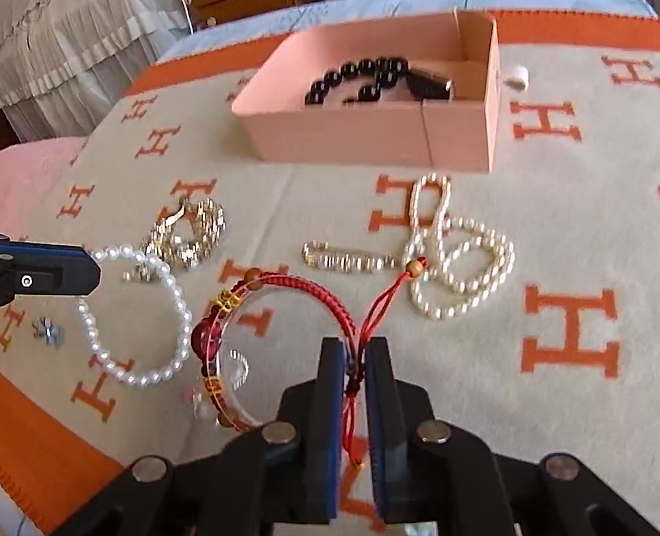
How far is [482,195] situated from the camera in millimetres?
224

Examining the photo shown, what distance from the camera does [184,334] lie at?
23.6 centimetres

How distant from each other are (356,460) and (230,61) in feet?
1.445

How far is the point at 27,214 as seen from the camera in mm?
697

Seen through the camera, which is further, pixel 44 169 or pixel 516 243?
pixel 44 169

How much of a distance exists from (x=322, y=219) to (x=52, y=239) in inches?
11.64

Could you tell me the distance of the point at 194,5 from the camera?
104.3cm

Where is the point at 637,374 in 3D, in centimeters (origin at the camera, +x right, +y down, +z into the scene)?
(13.3, 4.9, 14.4)

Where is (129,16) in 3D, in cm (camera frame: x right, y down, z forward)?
(-64.3, -77.0, 102.9)

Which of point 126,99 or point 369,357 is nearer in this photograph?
point 369,357

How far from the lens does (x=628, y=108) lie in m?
0.222

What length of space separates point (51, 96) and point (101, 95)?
342mm

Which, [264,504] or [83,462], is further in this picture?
[83,462]

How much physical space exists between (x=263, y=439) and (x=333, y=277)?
15.2 cm

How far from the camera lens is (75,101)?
1.406m

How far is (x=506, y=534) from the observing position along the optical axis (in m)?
0.052

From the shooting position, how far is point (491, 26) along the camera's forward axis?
0.240m

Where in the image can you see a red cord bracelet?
(275, 309)
